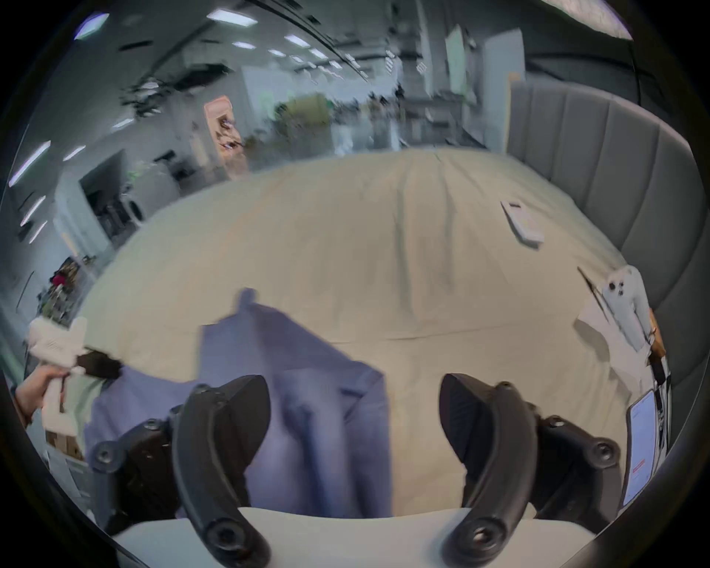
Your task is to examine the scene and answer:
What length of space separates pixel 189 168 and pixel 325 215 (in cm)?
861.1

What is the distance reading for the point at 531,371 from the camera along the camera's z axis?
143 millimetres

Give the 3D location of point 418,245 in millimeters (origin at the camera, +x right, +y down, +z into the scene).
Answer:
(84, -52, 269)

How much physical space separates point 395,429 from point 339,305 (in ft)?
0.445

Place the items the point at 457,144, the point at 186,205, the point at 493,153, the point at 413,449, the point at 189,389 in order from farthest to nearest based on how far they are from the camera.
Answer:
the point at 457,144, the point at 186,205, the point at 493,153, the point at 189,389, the point at 413,449

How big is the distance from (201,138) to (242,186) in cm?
819.4

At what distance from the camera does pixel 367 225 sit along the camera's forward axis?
31.1 cm

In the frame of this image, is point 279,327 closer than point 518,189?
Yes

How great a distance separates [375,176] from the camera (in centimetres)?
43.0

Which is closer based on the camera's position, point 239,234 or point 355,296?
point 355,296

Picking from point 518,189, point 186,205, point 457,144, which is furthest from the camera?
point 457,144

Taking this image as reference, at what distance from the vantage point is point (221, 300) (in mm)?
253

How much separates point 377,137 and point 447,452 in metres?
3.417

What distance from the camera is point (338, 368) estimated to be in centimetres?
17.4

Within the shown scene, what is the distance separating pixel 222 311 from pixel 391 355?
0.712ft

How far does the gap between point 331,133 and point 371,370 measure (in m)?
4.354

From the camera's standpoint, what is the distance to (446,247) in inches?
10.19

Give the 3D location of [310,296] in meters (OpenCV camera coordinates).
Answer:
(-0.052, 0.014, 0.238)

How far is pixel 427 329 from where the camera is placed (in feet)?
0.631

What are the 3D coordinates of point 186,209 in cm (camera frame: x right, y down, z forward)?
(-62.1, -27.4, 57.4)

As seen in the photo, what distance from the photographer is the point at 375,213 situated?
0.330 meters

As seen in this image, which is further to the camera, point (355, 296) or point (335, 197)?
point (335, 197)

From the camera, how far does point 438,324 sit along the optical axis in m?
0.194
